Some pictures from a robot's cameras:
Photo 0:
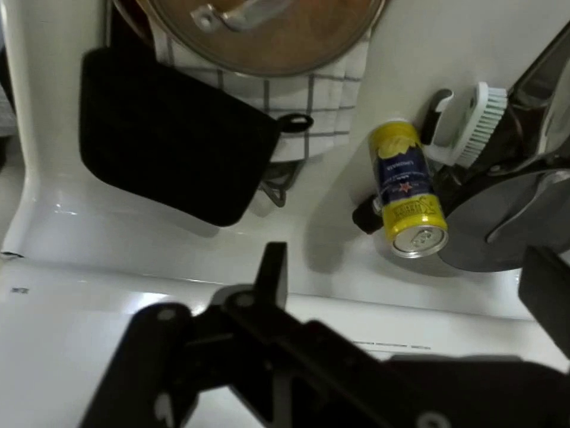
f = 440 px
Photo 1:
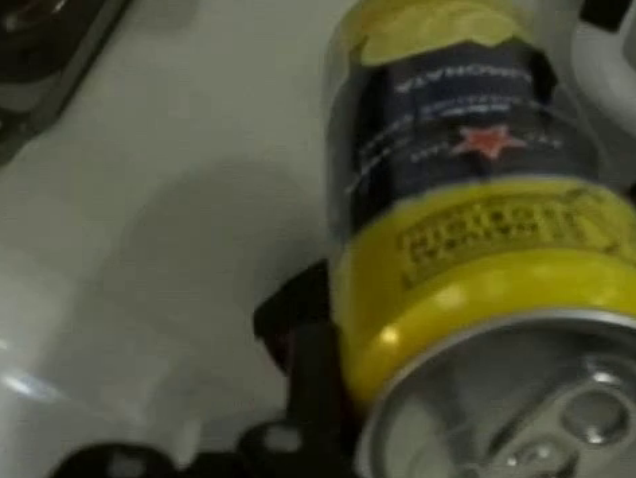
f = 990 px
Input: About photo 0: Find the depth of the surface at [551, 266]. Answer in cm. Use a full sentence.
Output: Relative to the camera, the surface at [551, 266] sits at a depth of 13.3 cm.
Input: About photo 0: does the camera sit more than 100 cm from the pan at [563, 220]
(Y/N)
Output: N
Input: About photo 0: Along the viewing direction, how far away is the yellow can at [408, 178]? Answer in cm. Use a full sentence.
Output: Relative to the camera, the yellow can at [408, 178] sits at a depth of 41.2 cm.
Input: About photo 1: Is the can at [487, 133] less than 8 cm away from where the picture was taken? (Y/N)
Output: N
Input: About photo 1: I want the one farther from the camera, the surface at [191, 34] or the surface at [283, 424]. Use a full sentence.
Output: Of the pair the surface at [191, 34] and the surface at [283, 424], the one farther out is the surface at [191, 34].
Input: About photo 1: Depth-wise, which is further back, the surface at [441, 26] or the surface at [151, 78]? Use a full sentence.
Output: Between the surface at [441, 26] and the surface at [151, 78], the greater distance from the camera belongs to the surface at [151, 78].
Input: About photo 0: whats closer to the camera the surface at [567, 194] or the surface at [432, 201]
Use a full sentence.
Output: When the surface at [567, 194] and the surface at [432, 201] are compared by distance to the camera, the closer is the surface at [432, 201].
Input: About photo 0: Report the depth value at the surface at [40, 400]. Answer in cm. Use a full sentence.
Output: The camera sees the surface at [40, 400] at a depth of 40.3 cm.
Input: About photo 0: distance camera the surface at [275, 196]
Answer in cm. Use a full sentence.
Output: The surface at [275, 196] appears at a camera distance of 54.2 cm.
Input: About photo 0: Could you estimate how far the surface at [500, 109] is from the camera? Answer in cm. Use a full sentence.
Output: The camera sees the surface at [500, 109] at a depth of 41.1 cm.
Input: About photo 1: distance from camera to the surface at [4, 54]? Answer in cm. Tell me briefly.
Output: The scene depth at the surface at [4, 54] is 31.7 cm.
